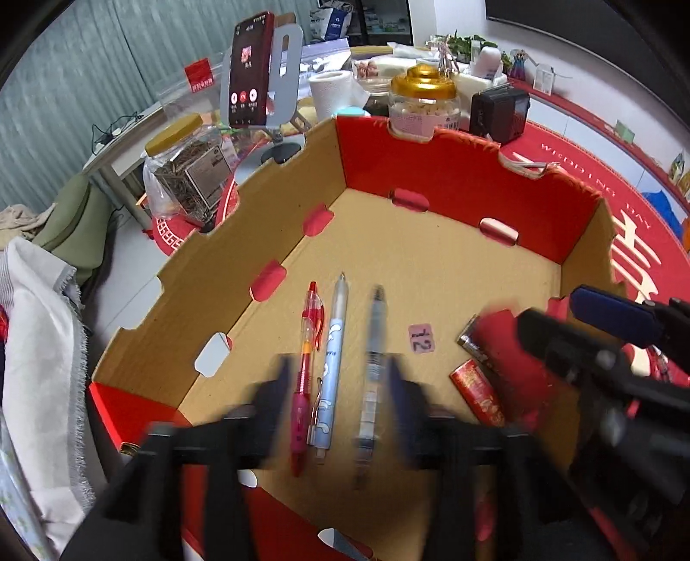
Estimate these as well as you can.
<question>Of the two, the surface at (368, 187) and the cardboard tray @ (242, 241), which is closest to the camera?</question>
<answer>The cardboard tray @ (242, 241), I think.</answer>
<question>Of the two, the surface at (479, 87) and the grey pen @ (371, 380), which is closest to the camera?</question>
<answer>The grey pen @ (371, 380), I think.</answer>
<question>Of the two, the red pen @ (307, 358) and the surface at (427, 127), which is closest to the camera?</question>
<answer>The red pen @ (307, 358), I think.</answer>
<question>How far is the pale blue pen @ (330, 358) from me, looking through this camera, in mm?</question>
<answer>173mm.</answer>
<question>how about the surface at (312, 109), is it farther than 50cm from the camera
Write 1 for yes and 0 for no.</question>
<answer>0</answer>
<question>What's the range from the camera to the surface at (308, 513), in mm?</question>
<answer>127mm, roughly.</answer>
